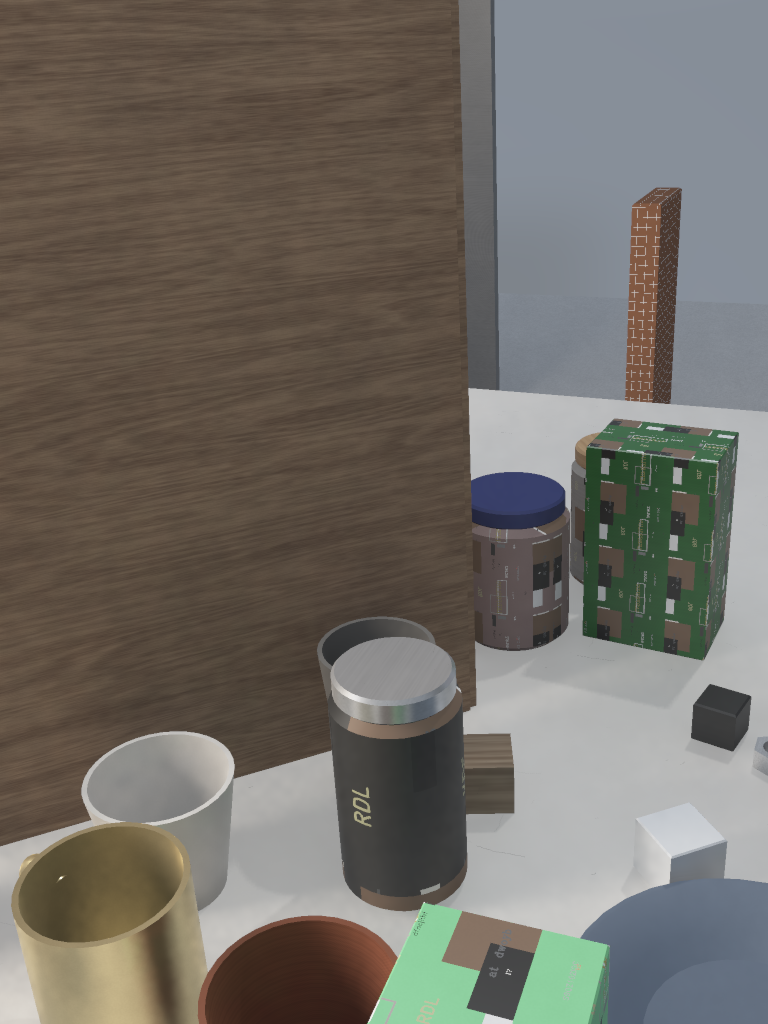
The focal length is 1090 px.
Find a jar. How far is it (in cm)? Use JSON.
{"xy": [399, 772], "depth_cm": 56.6}
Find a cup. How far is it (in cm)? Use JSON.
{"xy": [169, 791], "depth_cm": 65.7}
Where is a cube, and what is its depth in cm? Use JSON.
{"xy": [489, 773], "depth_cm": 67.0}
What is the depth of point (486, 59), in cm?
321.7
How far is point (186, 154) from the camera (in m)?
0.575
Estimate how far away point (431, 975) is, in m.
0.370
